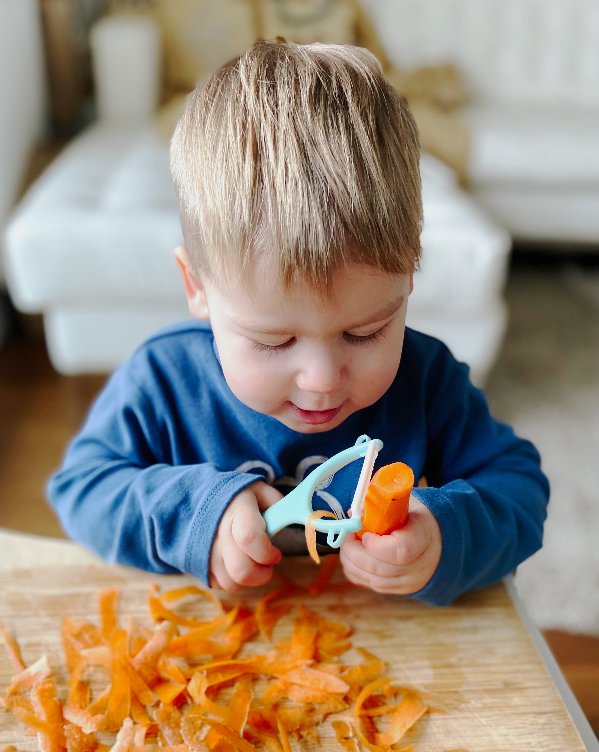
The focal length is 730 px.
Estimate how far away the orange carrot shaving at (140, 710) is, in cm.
51.1
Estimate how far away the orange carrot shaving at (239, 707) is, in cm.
51.2
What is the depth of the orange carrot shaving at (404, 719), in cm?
51.4
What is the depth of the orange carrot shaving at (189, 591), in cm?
61.0
